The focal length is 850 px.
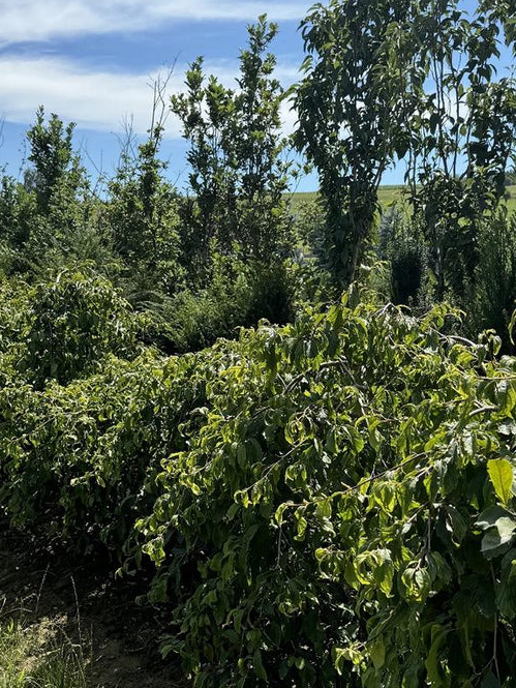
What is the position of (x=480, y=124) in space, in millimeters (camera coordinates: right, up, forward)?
(2207, 2155, 8604)

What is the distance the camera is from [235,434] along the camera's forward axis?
2.95 m

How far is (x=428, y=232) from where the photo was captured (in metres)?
8.86

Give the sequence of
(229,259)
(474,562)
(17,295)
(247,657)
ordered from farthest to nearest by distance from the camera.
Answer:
(229,259)
(17,295)
(247,657)
(474,562)

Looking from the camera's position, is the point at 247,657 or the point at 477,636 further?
the point at 247,657

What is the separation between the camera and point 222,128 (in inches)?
480

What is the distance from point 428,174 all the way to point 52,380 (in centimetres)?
479

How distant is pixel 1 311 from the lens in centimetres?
797

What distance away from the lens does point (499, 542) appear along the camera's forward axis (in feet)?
5.01

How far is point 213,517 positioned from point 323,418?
0.62 m

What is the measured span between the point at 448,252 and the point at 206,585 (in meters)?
6.28

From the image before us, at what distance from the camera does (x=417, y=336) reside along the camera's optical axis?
10.1ft

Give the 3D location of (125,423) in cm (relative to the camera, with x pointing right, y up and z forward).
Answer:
(-67, -41, 429)

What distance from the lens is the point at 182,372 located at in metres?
4.22

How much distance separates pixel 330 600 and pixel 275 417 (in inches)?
28.2

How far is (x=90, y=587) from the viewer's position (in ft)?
16.5

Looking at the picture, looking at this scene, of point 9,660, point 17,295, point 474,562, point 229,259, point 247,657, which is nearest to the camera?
point 474,562

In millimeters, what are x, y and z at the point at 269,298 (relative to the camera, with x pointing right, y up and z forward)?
(99, 378, 7296)

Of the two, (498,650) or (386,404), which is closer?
(498,650)

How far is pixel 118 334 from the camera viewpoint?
6852mm

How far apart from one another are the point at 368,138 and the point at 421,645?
24.9 ft

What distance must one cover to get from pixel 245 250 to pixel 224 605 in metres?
8.73

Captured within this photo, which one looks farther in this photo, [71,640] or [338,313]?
[71,640]
